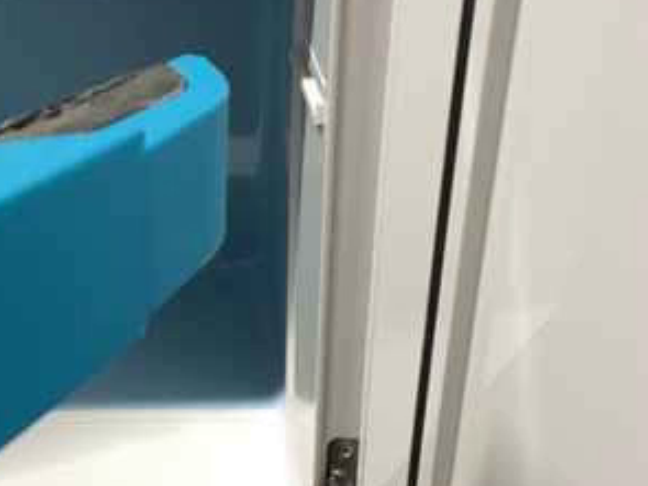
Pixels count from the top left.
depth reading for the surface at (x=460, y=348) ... 10 in
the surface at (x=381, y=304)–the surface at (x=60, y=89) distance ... 10 in
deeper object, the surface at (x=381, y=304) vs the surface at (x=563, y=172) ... the surface at (x=381, y=304)
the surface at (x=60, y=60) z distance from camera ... 18 in
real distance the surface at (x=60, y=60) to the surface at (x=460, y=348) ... 11 in
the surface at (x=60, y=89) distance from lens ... 18 in
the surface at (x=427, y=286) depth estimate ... 10 in
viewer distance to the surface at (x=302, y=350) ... 14 in
